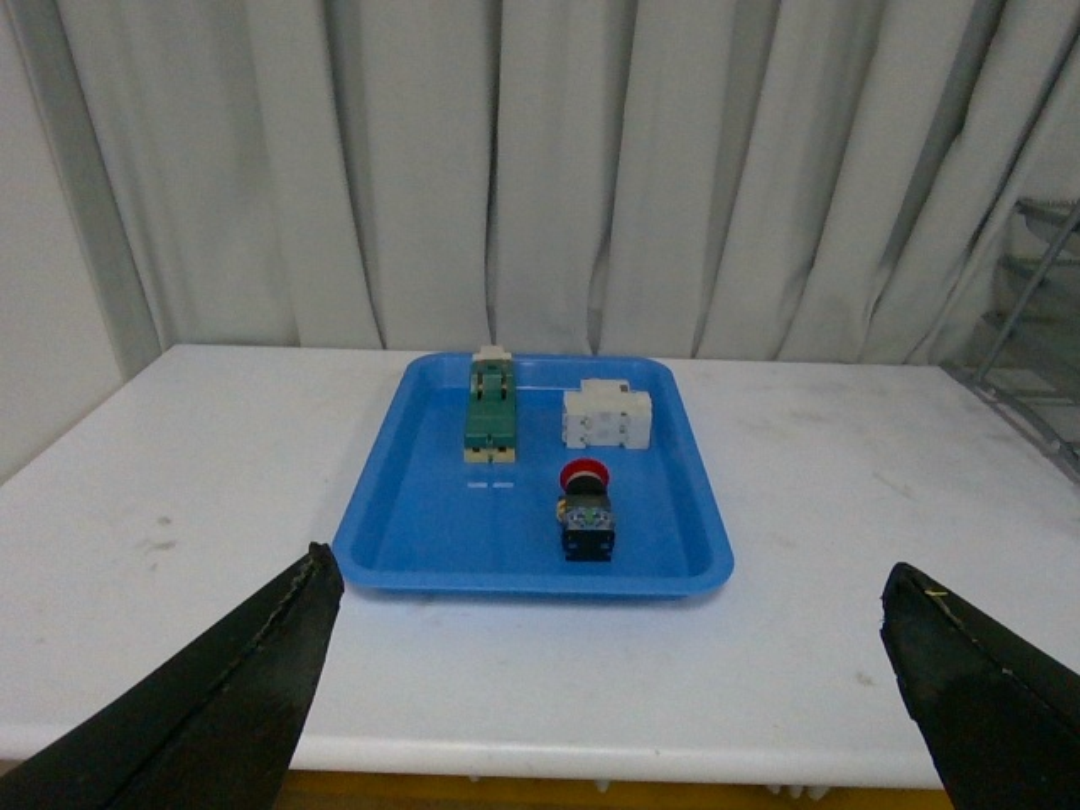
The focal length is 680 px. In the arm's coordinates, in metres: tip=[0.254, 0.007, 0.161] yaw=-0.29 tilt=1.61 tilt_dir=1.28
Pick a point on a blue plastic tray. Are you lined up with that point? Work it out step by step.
Blue plastic tray: pixel (436, 523)
Spot straight below the gripper: below the picture
Offset right in the picture ≈ -0.079 m
Offset up in the picture ≈ 0.334 m
Picture right, in the arm's axes = (cos(yaw), sin(yaw)) = (cos(-0.29), sin(-0.29)) = (0.958, -0.286)
Picture up, in the arm's axes = (-sin(yaw), cos(yaw)) = (0.286, 0.958)
Move = offset right × picture right + offset up × picture up = -0.079 × (0.958, -0.286) + 0.334 × (0.286, 0.958) = (0.020, 0.343) m
Goal = tip + move = (0.254, 0.007) + (0.020, 0.343) = (0.274, 0.350) m
Length of the move = √(0.020² + 0.343²) = 0.344 m
Lined up (within 0.02 m)? 0.344 ≥ 0.02, so no
